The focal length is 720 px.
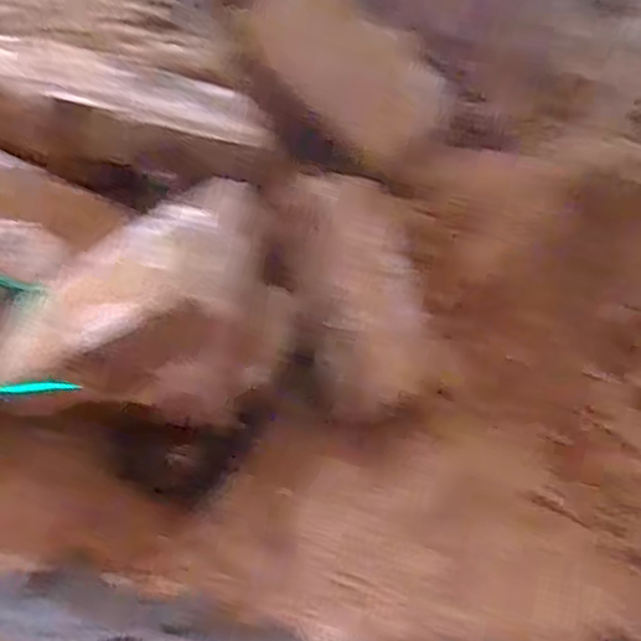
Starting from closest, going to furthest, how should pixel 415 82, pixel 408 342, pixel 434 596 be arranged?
pixel 434 596 < pixel 408 342 < pixel 415 82

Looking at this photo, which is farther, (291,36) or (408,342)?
(291,36)

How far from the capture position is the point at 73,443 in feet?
2.363

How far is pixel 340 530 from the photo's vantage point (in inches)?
26.91

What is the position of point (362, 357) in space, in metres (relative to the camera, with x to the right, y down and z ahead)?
(0.041, 0.036, 0.703)

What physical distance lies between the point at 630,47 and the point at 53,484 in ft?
2.652

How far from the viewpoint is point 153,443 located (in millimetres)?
722

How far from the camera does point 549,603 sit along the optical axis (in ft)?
2.105

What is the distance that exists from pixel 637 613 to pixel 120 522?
1.607 feet

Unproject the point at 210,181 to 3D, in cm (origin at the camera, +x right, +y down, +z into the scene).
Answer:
(-11.8, -14.9, 78.4)

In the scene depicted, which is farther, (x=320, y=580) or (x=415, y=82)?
(x=415, y=82)

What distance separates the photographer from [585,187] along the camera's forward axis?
811 millimetres

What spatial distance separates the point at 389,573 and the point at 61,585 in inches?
12.11

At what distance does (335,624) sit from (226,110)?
55.8 centimetres

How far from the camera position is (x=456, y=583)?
0.656m

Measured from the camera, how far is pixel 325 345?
693 mm

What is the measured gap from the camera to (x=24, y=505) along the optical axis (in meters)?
0.705

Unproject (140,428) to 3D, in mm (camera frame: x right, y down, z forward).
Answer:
(-180, 108, 723)

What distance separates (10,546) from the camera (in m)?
0.689

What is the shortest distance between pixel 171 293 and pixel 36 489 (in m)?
0.264

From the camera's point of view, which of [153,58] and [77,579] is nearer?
[77,579]

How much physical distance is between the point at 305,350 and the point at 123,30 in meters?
0.450

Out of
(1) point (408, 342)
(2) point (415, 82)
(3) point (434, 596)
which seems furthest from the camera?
(2) point (415, 82)
